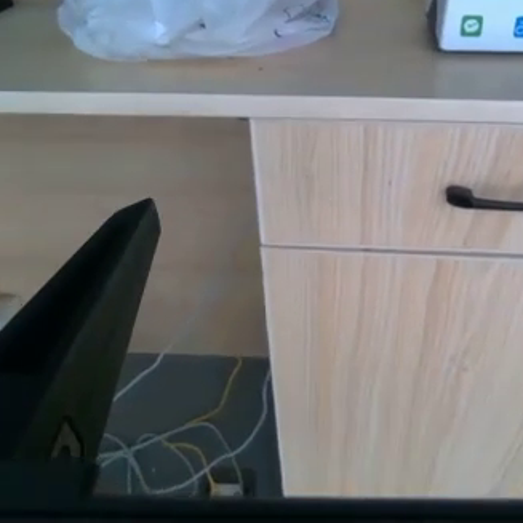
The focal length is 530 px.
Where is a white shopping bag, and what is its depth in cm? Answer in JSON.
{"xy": [135, 16], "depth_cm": 35.8}
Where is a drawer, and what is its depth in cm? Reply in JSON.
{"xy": [352, 179], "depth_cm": 43.5}
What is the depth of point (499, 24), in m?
0.439
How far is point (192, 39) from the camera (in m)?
0.385
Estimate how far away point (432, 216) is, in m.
0.457
